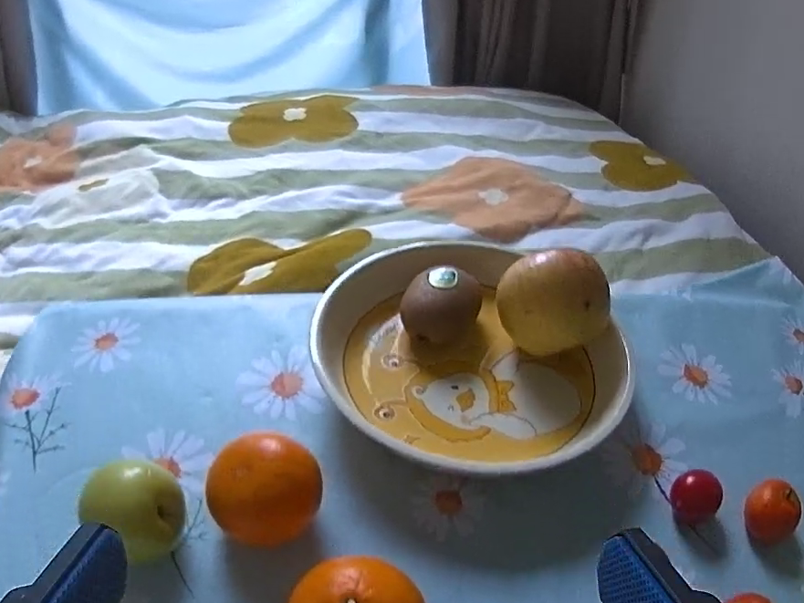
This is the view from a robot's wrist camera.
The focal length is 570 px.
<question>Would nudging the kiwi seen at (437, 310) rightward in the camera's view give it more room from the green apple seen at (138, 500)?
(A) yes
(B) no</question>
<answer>(A) yes</answer>
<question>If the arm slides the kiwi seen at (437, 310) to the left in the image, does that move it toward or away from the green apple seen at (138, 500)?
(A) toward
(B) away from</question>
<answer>(A) toward</answer>
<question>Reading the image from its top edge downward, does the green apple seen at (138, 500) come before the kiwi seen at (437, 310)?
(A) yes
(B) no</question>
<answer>(B) no</answer>
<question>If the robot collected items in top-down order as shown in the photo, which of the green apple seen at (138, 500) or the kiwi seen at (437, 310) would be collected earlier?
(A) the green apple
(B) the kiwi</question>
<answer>(B) the kiwi</answer>
